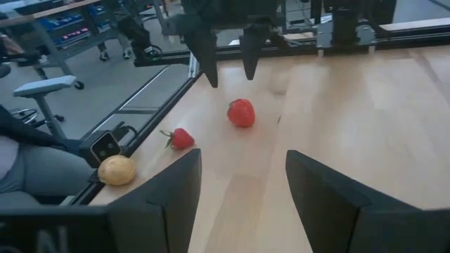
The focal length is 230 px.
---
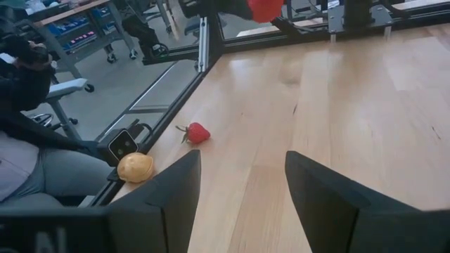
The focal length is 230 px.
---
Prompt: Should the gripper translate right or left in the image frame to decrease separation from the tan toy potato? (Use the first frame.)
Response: left

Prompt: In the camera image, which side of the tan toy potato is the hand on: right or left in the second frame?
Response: right

